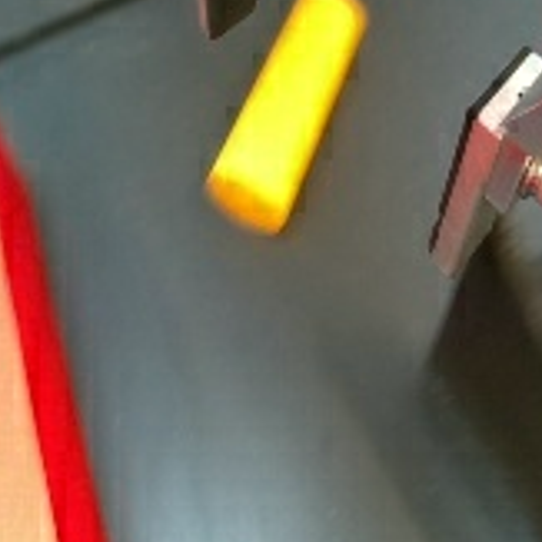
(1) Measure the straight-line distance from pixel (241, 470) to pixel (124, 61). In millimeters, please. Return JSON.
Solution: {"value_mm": 169}
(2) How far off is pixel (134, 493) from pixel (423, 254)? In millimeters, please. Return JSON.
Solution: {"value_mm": 129}
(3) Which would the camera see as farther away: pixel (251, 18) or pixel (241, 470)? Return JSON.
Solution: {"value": "pixel (251, 18)"}
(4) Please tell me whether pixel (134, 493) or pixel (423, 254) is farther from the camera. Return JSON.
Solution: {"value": "pixel (423, 254)"}
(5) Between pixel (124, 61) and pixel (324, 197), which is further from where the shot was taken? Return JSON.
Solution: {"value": "pixel (124, 61)"}
